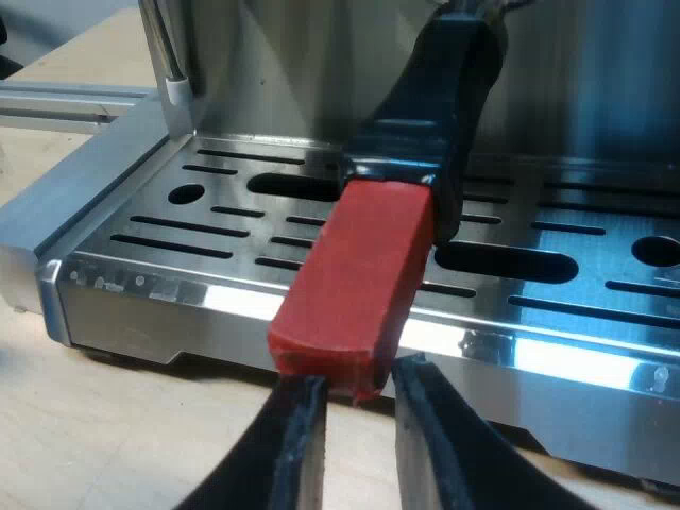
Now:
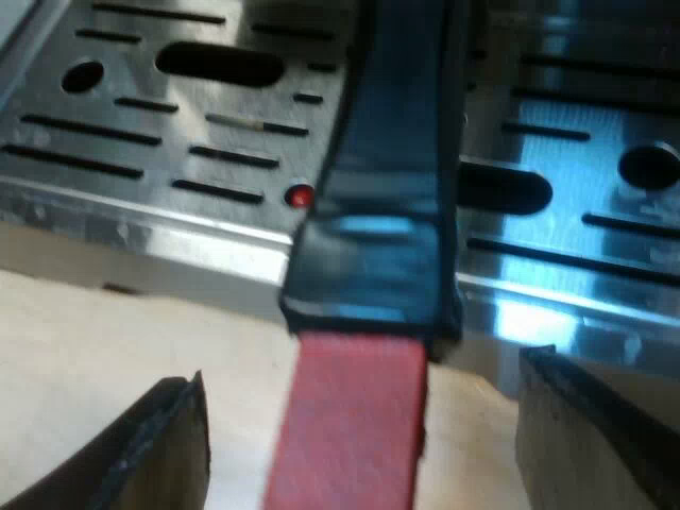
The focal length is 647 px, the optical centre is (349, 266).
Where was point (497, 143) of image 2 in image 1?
[528, 236]
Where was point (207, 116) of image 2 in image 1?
[288, 218]
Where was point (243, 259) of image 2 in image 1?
hidden
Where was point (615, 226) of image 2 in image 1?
[634, 289]
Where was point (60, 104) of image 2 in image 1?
[165, 210]
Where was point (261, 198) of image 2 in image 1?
hidden
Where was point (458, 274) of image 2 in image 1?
[501, 323]
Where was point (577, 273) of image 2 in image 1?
[606, 322]
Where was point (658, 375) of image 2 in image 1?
out of view
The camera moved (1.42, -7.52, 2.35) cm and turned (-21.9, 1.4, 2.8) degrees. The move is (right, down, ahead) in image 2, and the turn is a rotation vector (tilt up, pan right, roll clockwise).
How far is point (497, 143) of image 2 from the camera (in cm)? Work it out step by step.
Same point in image 1: (528, 236)
Lens distortion: small
With the camera's turn undone = (528, 236) rotated by (21.9, -1.4, -2.8) degrees = (520, -38)
Disparity in y = -38 - 143 = -181 px
Pixels from centre = -38 - 266 = -304 px
Depth = (focal length × move down - pixels from centre × move ahead) / disparity = (647 × (-7.52) - (-304) × 2.35) / (-181) = (-4865.44 - (-714.4)) / (-181) = -4151.04 / (-181) = 22.9 cm
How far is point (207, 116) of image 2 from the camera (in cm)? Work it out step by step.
Same point in image 1: (288, 218)
Lens distortion: small
With the camera's turn undone = (288, 218) rotated by (21.9, -1.4, -2.8) degrees = (255, -48)
Disparity in y = -48 - 116 = -164 px
Pixels from centre = -48 - 266 = -314 px
Depth = (focal length × move down - pixels from centre × move ahead) / disparity = (647 × (-7.52) - (-314) × 2.35) / (-164) = (-4865.44 - (-737.9)) / (-164) = -4127.54 / (-164) = 25.2 cm
